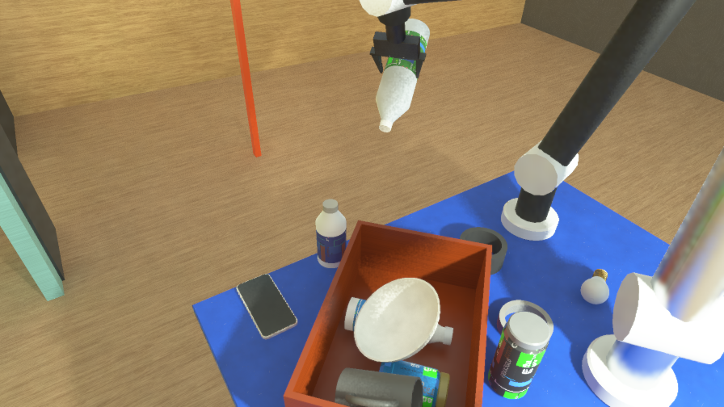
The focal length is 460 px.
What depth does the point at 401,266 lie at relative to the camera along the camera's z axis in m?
0.939

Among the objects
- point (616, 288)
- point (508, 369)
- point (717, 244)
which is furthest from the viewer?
point (616, 288)

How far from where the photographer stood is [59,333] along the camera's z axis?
1.586 meters

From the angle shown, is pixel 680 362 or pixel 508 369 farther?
pixel 680 362

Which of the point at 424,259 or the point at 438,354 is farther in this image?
the point at 424,259

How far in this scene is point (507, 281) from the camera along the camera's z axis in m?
0.947

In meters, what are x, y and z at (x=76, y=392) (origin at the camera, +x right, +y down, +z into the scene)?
(-0.884, 0.584, 1.420)

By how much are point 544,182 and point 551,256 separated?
0.566 ft

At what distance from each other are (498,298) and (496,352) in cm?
20.1

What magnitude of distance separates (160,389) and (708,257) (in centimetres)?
145.9

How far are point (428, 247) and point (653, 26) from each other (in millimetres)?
516

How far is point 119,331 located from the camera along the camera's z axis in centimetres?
159.6

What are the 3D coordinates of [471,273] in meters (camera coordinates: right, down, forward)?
(0.215, 0.137, 0.901)

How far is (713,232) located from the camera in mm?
553

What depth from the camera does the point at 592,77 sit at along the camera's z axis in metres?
0.814

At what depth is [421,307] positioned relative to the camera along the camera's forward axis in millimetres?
773

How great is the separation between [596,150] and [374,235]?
2.170 metres

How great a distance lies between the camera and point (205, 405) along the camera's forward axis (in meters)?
1.393

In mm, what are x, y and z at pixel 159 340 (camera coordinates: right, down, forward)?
(-693, 469, 1571)

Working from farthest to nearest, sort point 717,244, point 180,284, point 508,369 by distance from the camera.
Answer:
point 180,284, point 508,369, point 717,244

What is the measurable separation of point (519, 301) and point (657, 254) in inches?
15.28

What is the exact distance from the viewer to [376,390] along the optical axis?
63.8 centimetres
